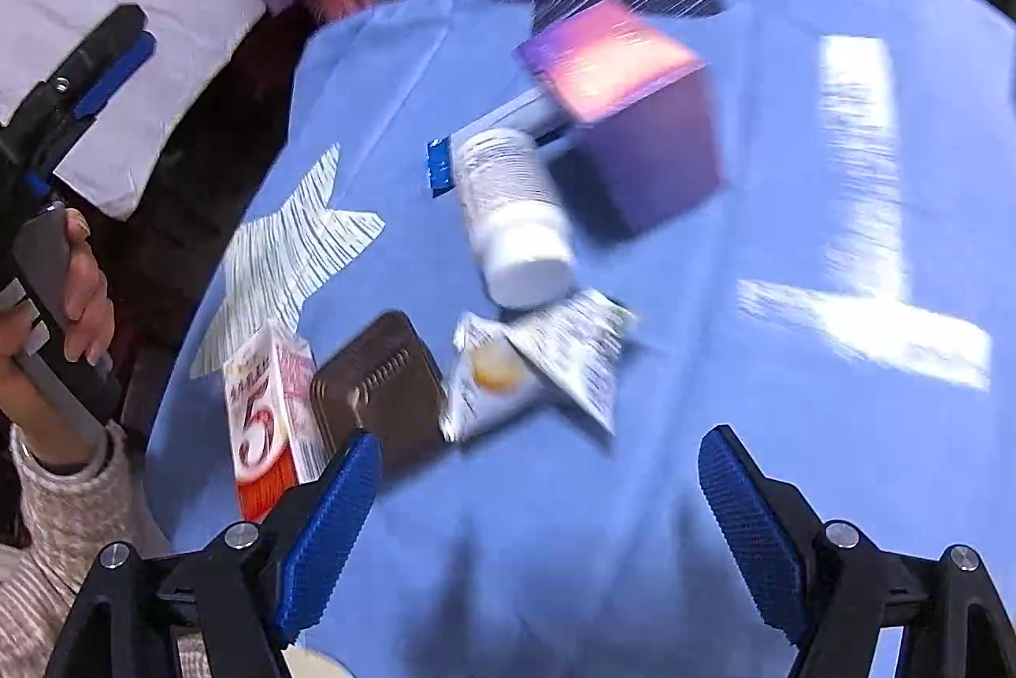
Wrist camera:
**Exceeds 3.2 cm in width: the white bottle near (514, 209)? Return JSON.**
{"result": true}

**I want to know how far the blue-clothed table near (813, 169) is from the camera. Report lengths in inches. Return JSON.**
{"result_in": 7.8}

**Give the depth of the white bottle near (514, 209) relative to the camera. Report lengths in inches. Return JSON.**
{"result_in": 7.9}

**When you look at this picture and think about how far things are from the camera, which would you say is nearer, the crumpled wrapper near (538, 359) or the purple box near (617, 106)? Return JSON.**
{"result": "purple box"}

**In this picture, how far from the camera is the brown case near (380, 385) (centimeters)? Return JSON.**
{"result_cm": 21.1}

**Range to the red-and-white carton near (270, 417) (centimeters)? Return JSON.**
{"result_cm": 22.2}

